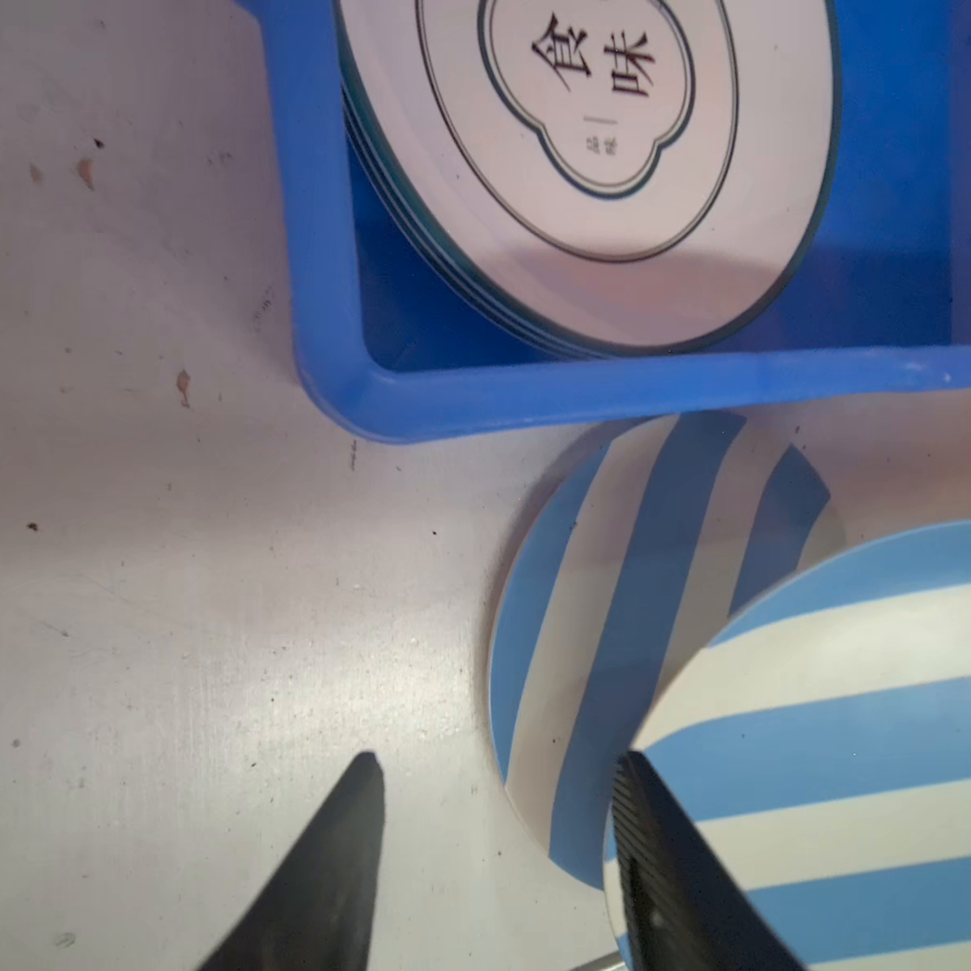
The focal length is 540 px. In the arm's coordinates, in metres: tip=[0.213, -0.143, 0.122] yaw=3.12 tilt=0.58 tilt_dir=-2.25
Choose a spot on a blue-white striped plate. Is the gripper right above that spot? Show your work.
Blue-white striped plate: at (692, 514)
Going straight down, the gripper lands at: (376, 620)
Error right in the picture ≈ 0.138 m
Error up in the picture ≈ 0.033 m
Picture right, in the arm's axes = (cos(yaw), sin(yaw)) = (cos(3.12), sin(3.12)) = (-1.000, 0.022)
Picture up, in the arm's axes = (-sin(yaw), cos(yaw)) = (-0.022, -1.000)
Move = error right × picture right + error up × picture up = 0.138 × (-1.000, 0.022) + 0.033 × (-0.022, -1.000) = (-0.139, -0.030) m
Goal = tip + move = (0.213, -0.143) + (-0.139, -0.030) = (0.074, -0.173) m
Length of the move = √((-0.139)² + (-0.030)²) = 0.142 m
Lined up (within 0.02 m)? 0.142 ≥ 0.02, so no
